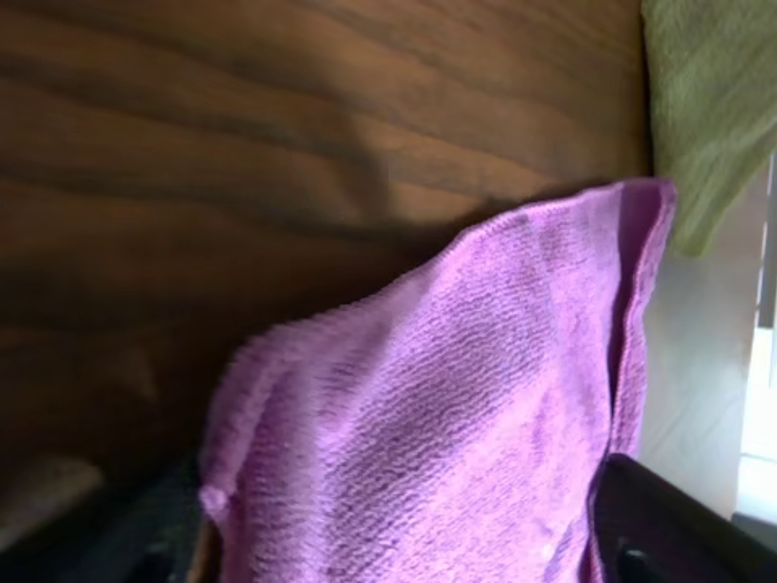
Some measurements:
How far is the purple cloth located at (423, 413) laterally from where the fingertips are? Measure in metres.
right: 0.008 m

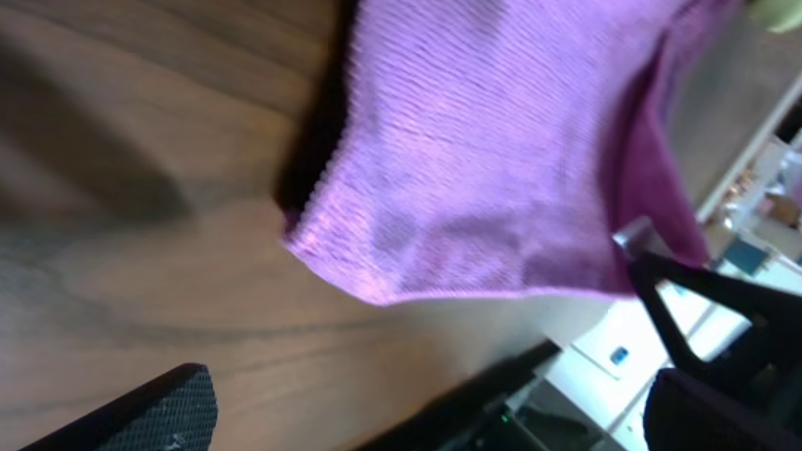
How far is the purple cloth located at (519, 54) laterally from where the fingertips are? Measure in metres.
right: 0.032 m

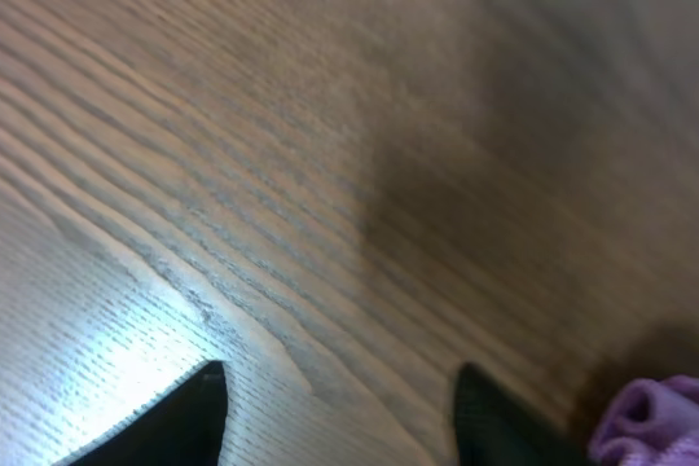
How far is the purple cloth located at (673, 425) laterally from where the fingertips are? Measure in metres.
right: 0.138 m

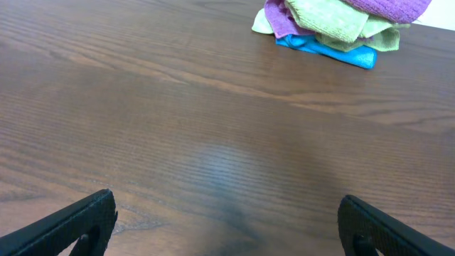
How far is the purple cloth located at (402, 11) laterally from where the fingertips are? Measure in metres.
right: 0.237 m

